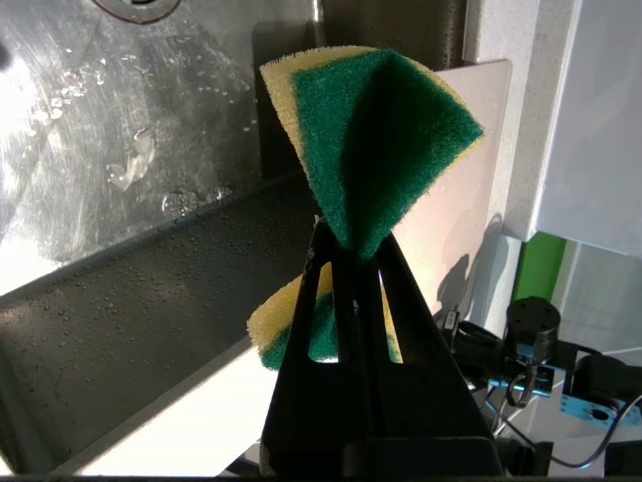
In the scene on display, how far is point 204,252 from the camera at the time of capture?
43.8cm

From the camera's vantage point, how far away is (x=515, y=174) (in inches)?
23.51

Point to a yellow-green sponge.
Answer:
[379,133]

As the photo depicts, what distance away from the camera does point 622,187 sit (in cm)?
54.9

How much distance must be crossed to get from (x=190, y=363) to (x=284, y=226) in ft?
0.66

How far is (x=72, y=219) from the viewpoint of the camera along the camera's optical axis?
0.39 metres

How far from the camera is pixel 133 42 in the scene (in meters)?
0.39

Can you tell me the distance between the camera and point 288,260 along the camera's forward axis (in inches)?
17.04

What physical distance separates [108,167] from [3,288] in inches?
5.42

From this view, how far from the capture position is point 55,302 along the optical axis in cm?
37.5

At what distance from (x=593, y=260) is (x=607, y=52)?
613 mm

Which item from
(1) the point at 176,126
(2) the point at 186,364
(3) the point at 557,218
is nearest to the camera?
(2) the point at 186,364

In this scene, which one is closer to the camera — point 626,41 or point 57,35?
point 57,35

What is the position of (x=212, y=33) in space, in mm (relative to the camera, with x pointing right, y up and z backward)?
(-111, 211, -444)

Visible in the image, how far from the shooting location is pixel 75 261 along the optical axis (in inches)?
15.96

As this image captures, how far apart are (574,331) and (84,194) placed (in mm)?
1117

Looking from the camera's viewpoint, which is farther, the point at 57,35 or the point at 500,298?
the point at 500,298

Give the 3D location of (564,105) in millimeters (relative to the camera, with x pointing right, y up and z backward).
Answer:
(309, 172, -557)
